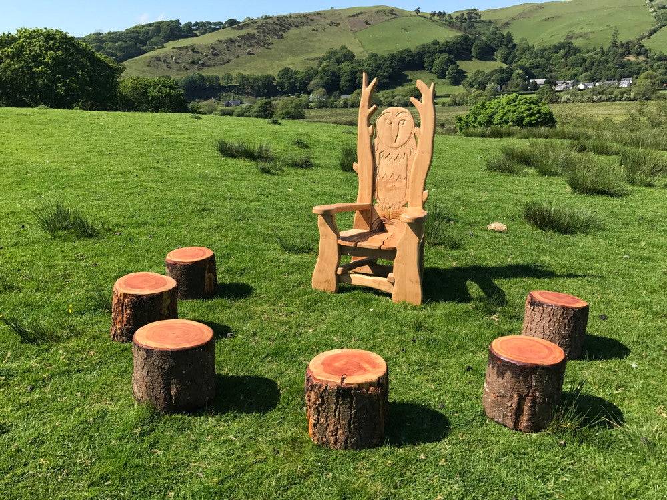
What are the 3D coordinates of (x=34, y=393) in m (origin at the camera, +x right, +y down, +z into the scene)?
(-2.26, 1.08, 3.63)

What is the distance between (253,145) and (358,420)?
1151 cm

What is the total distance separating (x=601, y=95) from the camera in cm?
5150

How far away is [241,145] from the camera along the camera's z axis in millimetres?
12742

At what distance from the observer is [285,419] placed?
3.45 m

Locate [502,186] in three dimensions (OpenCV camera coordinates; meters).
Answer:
(4.07, -1.53, 11.57)

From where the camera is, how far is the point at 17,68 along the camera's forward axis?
30922 mm

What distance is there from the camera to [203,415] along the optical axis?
11.3ft

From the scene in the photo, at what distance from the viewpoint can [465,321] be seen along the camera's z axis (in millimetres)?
5070

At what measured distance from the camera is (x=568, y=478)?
2.87 m

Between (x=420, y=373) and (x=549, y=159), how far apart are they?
10720mm

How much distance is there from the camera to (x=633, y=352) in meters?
4.48

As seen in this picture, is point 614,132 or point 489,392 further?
point 614,132

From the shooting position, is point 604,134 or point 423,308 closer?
point 423,308

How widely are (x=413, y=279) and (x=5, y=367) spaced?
389 centimetres

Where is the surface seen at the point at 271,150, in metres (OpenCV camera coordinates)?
(-1.71, -2.74, 13.22)

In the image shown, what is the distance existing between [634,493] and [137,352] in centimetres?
322

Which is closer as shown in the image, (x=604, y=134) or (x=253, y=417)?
(x=253, y=417)

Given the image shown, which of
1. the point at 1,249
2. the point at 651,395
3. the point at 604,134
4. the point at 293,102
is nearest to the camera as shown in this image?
the point at 651,395

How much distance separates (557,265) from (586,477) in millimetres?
4412

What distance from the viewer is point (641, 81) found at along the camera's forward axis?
45.7 metres

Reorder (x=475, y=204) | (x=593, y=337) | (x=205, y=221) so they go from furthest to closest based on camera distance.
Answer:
(x=475, y=204) > (x=205, y=221) > (x=593, y=337)

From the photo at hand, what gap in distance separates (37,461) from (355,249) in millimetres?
3699
